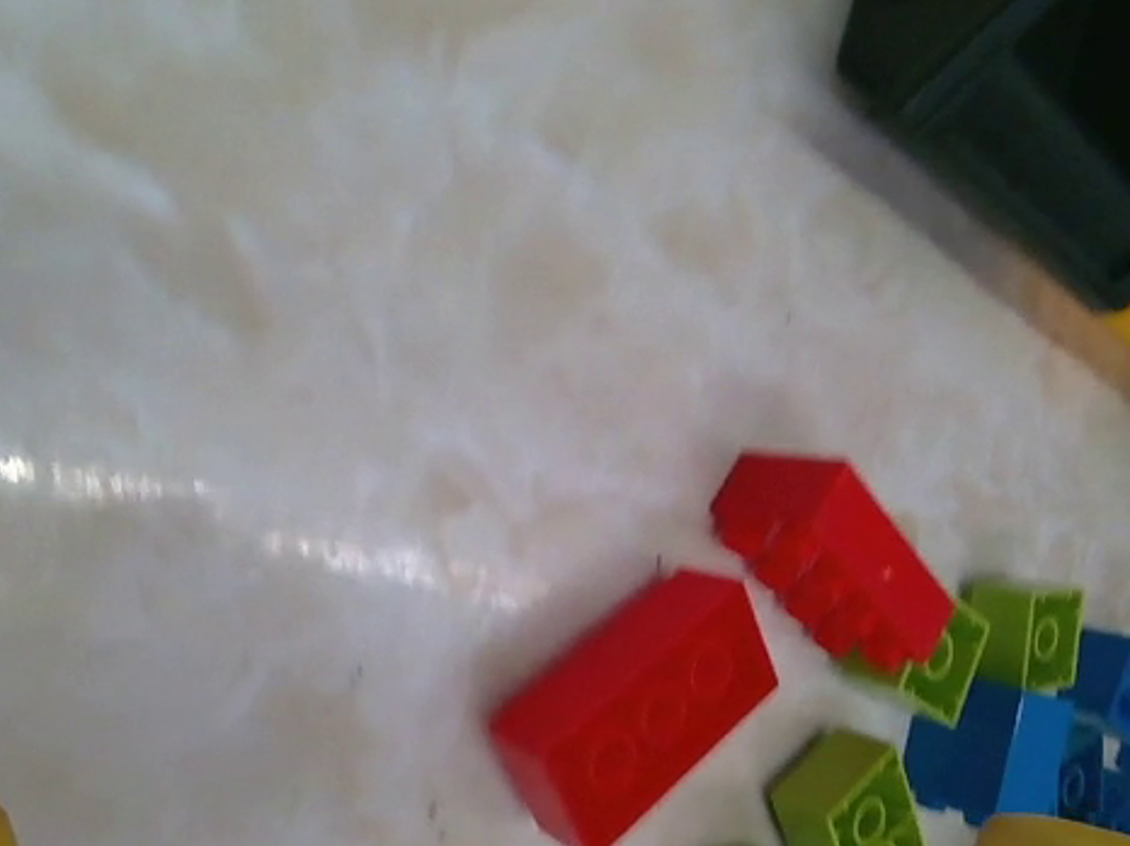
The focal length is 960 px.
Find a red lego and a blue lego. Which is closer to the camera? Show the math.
Red lego: pixel (602, 733), depth: about 19.7 cm
Blue lego: pixel (983, 767), depth: about 27.7 cm
Compare the depths: 19.7 < 27.7
Closer: red lego
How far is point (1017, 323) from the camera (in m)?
0.307
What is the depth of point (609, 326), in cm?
21.6
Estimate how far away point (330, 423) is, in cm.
18.2
